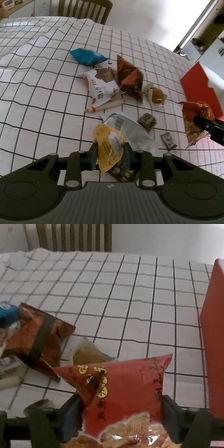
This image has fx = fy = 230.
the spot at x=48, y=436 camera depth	7cm
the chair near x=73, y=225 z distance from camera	105cm
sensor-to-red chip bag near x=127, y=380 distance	14cm
